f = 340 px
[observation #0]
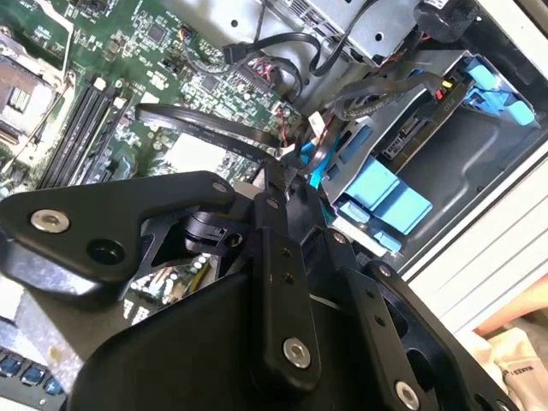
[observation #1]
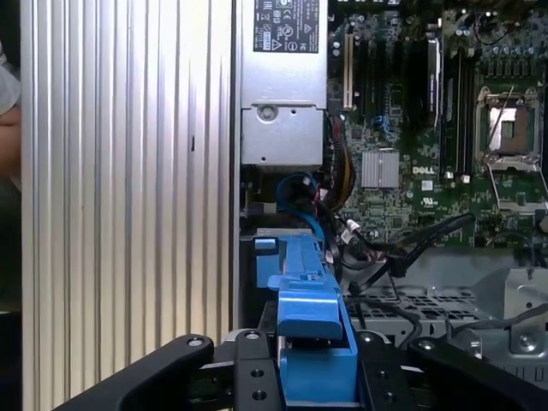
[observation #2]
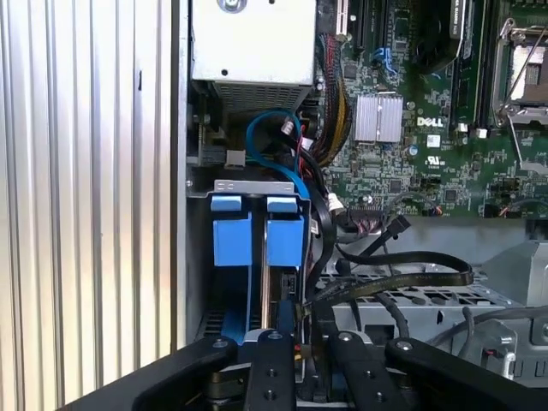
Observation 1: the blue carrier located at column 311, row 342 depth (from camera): 10.9 cm
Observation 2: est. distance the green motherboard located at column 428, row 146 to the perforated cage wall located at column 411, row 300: 15.0 cm
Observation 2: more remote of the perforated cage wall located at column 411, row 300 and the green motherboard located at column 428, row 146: the green motherboard
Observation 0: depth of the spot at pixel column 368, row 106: 19.8 cm
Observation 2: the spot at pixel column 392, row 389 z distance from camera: 8.3 cm
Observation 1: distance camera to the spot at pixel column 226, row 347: 11.4 cm
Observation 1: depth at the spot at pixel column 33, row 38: 42.3 cm
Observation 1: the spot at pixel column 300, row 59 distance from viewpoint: 25.6 cm
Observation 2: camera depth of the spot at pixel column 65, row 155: 32.5 cm
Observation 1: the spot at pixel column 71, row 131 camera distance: 42.3 cm
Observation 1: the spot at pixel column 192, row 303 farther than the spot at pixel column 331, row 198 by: 8.6 cm
